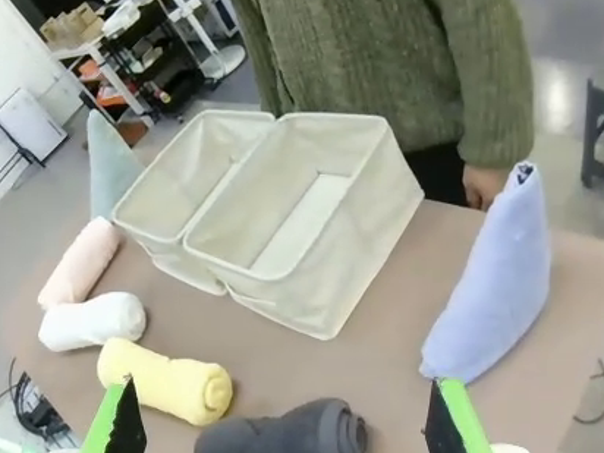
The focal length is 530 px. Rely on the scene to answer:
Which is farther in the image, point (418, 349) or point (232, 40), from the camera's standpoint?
point (232, 40)

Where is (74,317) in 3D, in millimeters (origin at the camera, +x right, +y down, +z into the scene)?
(-394, 156, 856)

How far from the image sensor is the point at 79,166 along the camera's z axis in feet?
12.053

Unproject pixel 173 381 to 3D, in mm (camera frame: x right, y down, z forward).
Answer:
(-170, 207, 675)

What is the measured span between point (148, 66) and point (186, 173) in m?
2.548

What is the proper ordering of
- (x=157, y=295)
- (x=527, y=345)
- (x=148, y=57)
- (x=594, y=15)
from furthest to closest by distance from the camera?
(x=148, y=57)
(x=594, y=15)
(x=157, y=295)
(x=527, y=345)

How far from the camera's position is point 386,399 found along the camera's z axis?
609mm

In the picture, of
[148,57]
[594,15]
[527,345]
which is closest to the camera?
[527,345]

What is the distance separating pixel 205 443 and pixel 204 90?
323.5 cm

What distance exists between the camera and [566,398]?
0.510m

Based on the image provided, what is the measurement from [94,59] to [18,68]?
1.485 metres

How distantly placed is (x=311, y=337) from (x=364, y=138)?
0.971ft

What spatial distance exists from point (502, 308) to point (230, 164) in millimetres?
661

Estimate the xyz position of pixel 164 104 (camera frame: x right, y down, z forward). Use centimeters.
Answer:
(-88.5, -79.7, 333.3)

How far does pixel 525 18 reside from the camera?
2539mm

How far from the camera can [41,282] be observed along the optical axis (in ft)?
3.748

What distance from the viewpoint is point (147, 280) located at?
37.79 inches

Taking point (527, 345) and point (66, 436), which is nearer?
point (527, 345)

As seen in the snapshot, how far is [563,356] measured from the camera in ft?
1.773

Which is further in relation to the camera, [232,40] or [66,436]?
[232,40]

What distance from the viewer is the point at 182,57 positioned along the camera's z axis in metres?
3.475

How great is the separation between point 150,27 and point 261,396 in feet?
10.603

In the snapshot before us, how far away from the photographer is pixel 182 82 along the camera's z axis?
3434 millimetres
